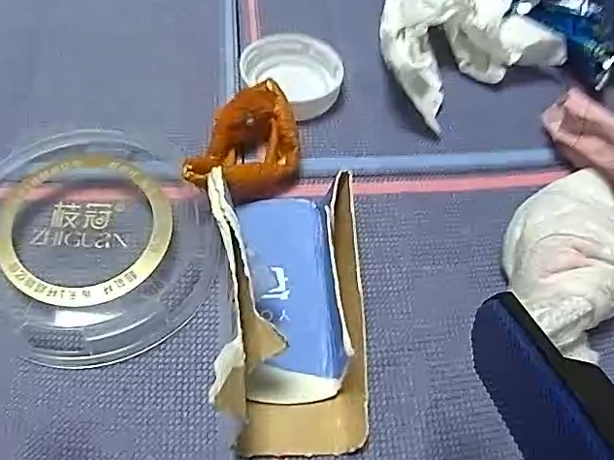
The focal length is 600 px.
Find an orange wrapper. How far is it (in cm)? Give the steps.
Position in the image: (253, 140)
Edges: (214, 120), (300, 174)
Apparent size = √((300 - 214)² + (174 - 120)²) = 102 px
True size ≈ 3.4 cm
Distance = focal length × true size / apparent size = 600 × 3.4 / 102 = 20.0 cm
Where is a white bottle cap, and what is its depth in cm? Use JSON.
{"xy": [292, 73], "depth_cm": 22.8}
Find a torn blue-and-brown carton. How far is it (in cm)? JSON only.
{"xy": [297, 305], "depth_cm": 17.0}
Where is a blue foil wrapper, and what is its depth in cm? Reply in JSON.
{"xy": [559, 5], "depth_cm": 24.1}
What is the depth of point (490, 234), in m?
0.186
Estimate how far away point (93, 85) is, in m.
0.236
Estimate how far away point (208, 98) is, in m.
0.231
